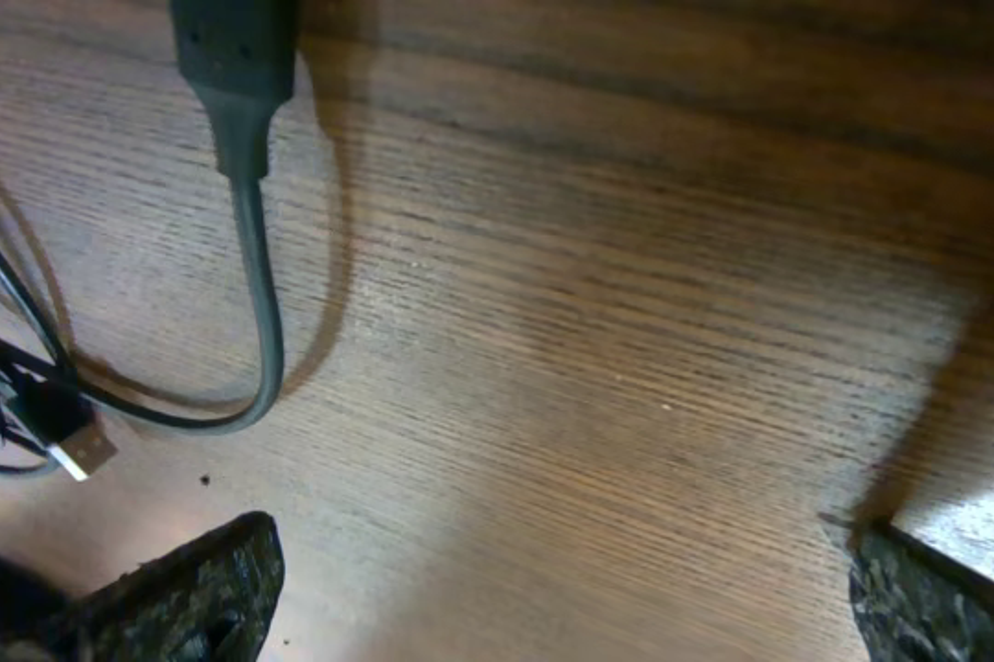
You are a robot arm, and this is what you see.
The plug at (x=236, y=35), left of the hand or right of it? -> left
Depth to the plug at (x=236, y=35), please. I need it in inches. No need to be exact. Number only. -> 3
Seen from my wrist camera, is the plug at (x=236, y=35) above or below my line, and how far, in inches? No need to be exact. Number only. Positive means down. -> -3
